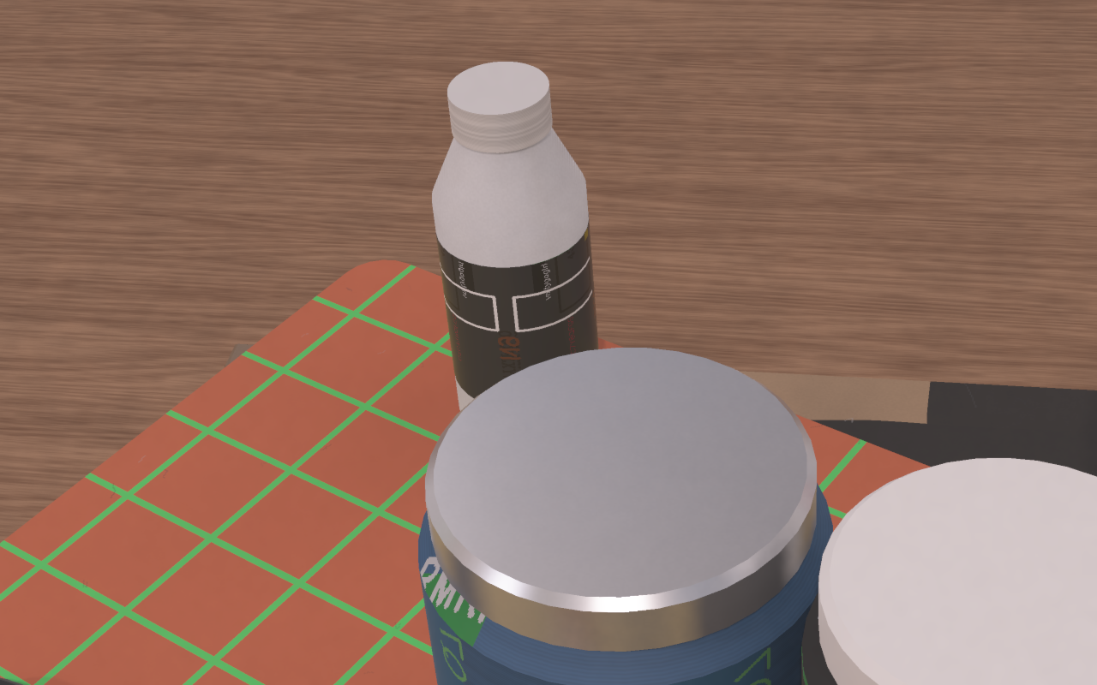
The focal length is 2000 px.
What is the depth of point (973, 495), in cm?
38.4
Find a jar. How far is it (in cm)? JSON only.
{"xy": [622, 527], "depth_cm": 40.1}
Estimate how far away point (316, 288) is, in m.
2.035
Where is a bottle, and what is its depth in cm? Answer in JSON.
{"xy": [511, 230], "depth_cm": 58.7}
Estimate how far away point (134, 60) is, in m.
2.437
